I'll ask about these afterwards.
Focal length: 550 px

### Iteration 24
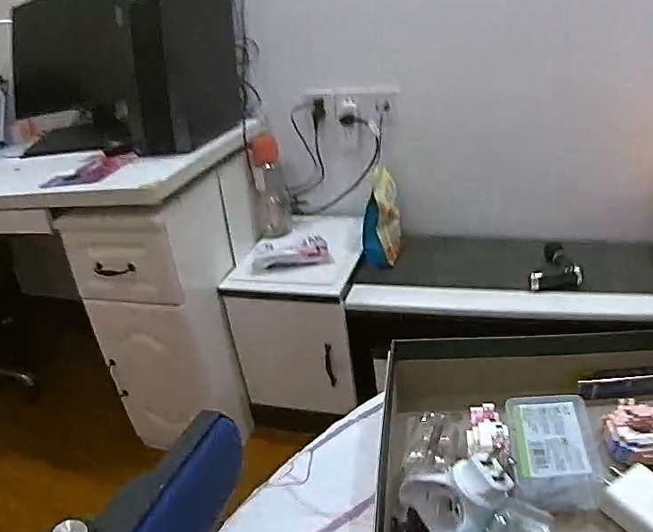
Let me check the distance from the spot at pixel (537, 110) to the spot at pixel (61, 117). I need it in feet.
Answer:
4.8 feet.
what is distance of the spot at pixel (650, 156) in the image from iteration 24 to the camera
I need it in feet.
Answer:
3.9 feet.
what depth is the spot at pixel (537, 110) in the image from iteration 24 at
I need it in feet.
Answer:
4.1 feet.

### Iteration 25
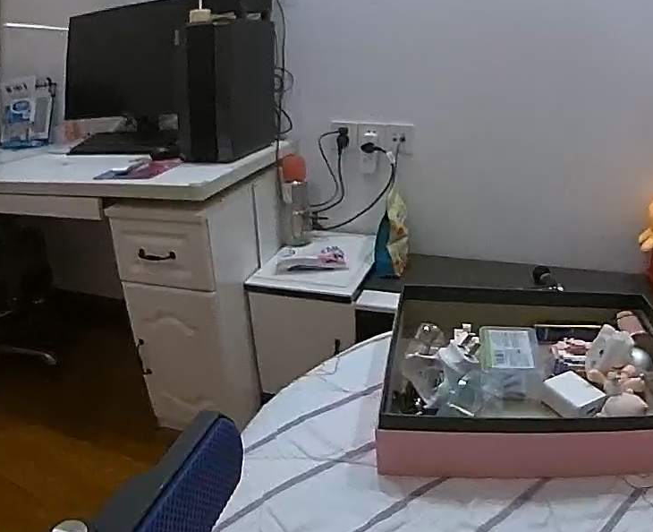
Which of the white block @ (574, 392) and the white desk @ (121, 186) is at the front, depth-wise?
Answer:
The white block.
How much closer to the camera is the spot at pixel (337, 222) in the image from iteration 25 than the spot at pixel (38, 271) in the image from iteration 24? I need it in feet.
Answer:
1.1 feet.
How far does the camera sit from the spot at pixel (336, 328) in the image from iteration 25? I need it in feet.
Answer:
4.6 feet.
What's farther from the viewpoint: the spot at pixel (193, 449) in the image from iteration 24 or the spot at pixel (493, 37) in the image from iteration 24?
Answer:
The spot at pixel (493, 37) in the image from iteration 24.
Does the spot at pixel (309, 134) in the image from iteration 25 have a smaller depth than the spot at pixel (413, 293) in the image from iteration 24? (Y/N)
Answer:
N.
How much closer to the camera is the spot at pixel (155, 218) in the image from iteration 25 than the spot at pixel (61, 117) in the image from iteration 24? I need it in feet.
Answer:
1.1 feet.
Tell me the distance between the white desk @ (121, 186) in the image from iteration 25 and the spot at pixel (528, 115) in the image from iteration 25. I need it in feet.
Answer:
3.6 feet.
